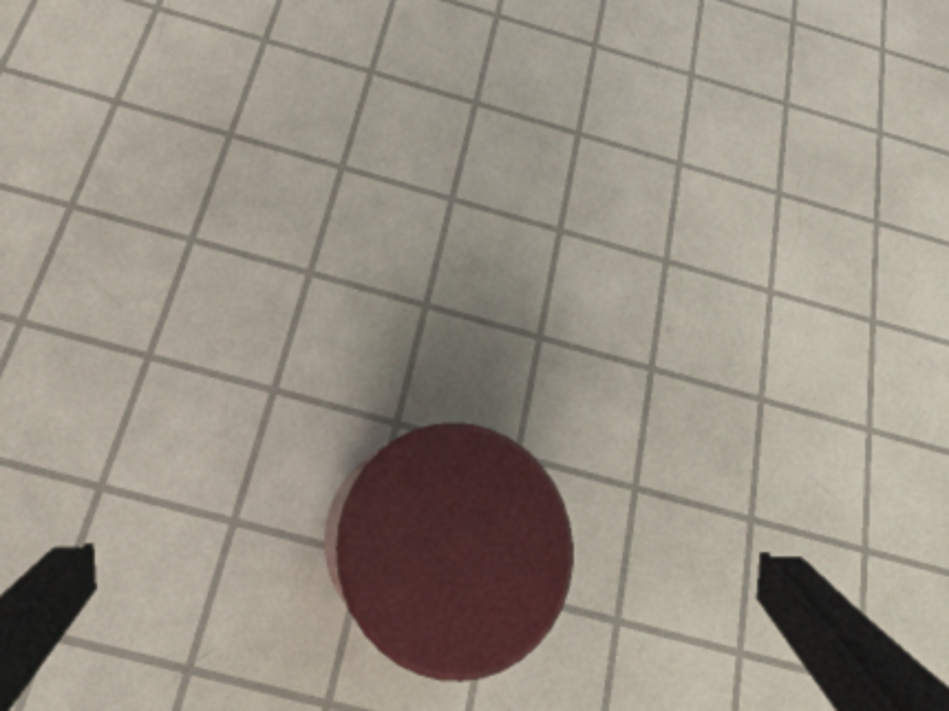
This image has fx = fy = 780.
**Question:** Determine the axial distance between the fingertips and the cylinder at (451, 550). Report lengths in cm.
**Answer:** Estimated 2.3cm.

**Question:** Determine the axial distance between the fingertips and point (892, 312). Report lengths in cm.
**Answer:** Estimated 11.5cm.

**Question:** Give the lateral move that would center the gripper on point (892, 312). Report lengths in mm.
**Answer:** Approximately 135mm right.

